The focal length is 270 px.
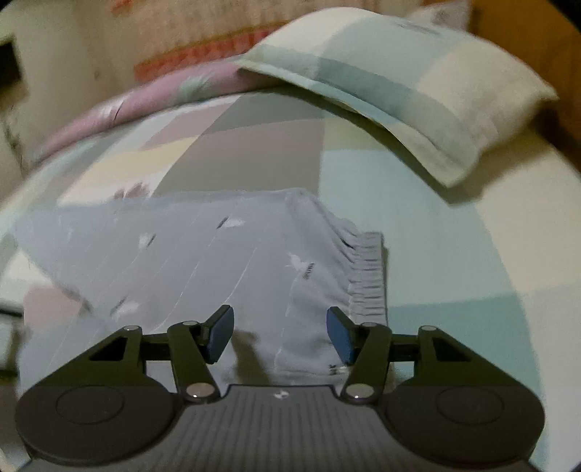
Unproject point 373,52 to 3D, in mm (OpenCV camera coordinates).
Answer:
(135, -295, 306)

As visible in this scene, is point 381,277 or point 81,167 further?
point 81,167

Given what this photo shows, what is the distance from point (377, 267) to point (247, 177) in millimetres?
214

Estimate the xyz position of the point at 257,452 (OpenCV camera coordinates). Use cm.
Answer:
(-0.4, 3.4, 3.7)

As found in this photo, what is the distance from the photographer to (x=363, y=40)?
32.5cm

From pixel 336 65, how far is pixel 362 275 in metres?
0.377

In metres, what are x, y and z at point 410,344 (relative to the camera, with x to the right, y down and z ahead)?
(0.045, 0.032, 0.084)

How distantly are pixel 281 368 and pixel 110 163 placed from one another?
61.8 cm

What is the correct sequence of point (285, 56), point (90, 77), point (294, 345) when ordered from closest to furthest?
point (294, 345) → point (285, 56) → point (90, 77)

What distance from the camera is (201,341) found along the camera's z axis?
0.299 feet

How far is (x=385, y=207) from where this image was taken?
0.250 m

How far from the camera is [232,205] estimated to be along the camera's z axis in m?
0.294

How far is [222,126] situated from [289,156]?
0.229 meters

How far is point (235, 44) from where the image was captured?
1.740m

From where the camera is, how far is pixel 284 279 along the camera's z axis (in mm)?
206

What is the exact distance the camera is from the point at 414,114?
10.26 inches

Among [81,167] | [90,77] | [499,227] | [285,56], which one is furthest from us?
[90,77]

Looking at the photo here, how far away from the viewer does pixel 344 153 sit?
334 mm

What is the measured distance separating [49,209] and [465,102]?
2.565 feet

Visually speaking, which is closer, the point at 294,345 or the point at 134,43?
the point at 294,345

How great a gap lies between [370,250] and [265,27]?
7.537ft

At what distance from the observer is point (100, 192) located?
1.389ft

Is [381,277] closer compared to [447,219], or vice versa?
[381,277]
